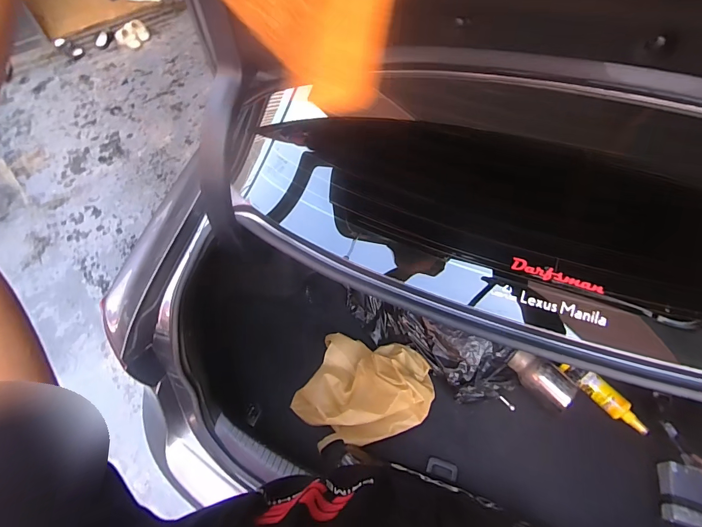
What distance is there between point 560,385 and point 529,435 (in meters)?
0.145

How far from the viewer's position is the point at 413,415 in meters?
0.943

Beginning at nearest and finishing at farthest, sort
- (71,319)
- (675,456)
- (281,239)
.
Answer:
1. (281,239)
2. (675,456)
3. (71,319)

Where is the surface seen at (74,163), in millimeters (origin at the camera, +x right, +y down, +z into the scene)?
(-1564, -567, 2168)

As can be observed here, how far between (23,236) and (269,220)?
193.7 cm

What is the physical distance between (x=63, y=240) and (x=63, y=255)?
101 millimetres

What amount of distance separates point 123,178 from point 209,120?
1891mm

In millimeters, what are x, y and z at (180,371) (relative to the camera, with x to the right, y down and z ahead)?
(-301, 191, 676)

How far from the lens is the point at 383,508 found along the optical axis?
0.799 metres

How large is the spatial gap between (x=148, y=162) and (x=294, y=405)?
182.8 centimetres

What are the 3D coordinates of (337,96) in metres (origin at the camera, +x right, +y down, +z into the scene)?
(-0.008, -0.101, 0.231)

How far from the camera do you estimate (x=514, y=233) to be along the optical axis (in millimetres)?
613

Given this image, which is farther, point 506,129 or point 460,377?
point 460,377

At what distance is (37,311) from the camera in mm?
1724

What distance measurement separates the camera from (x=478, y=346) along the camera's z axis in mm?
943

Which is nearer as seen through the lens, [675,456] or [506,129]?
[506,129]

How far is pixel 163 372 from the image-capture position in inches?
29.10

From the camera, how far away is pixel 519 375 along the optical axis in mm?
985

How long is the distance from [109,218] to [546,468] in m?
2.130

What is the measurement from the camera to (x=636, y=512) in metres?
0.855

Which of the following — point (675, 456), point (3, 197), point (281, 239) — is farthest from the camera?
point (3, 197)

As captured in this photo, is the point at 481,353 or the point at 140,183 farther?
the point at 140,183

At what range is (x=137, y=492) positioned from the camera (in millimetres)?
1287
